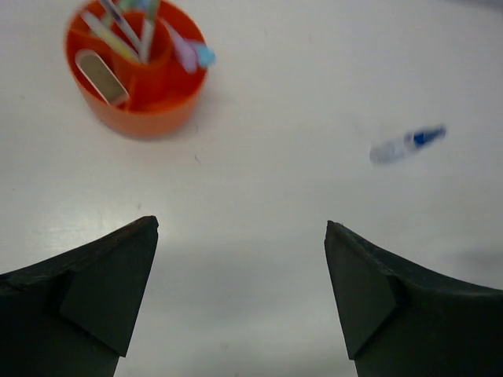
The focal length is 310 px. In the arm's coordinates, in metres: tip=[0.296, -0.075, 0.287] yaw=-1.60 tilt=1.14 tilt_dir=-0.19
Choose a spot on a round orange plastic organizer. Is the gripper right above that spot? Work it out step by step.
Round orange plastic organizer: pixel (163, 90)
Spot straight below the gripper: (179, 248)
Error right in the image ≈ -0.037 m
Error up in the image ≈ 0.184 m
Image right, in the arm's axes = (cos(yaw), sin(yaw)) = (cos(-1.60), sin(-1.60)) = (-0.029, -1.000)
Image up, in the arm's axes = (-sin(yaw), cos(yaw)) = (1.000, -0.029)
Move = error right × image right + error up × image up = -0.037 × (-0.029, -1.000) + 0.184 × (1.000, -0.029) = (0.185, 0.032) m
New position = tip + move = (0.296, -0.075) + (0.185, 0.032) = (0.481, -0.043) m
Length of the move = √(0.185² + 0.032²) = 0.188 m
Lined up (within 0.02 m)? 0.188 ≥ 0.02, so no
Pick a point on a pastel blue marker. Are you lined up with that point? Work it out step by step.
Pastel blue marker: pixel (395, 149)
Spot straight below the gripper: (179, 248)
Error right in the image ≈ 0.313 m
Error up in the image ≈ 0.155 m
Image right, in the arm's axes = (cos(yaw), sin(yaw)) = (cos(-1.60), sin(-1.60)) = (-0.029, -1.000)
Image up, in the arm's axes = (-sin(yaw), cos(yaw)) = (1.000, -0.029)
Move = error right × image right + error up × image up = 0.313 × (-0.029, -1.000) + 0.155 × (1.000, -0.029) = (0.146, -0.317) m
New position = tip + move = (0.296, -0.075) + (0.146, -0.317) = (0.442, -0.392) m
Length of the move = √(0.146² + (-0.317)²) = 0.349 m
Lined up (within 0.02 m)? 0.349 ≥ 0.02, so no
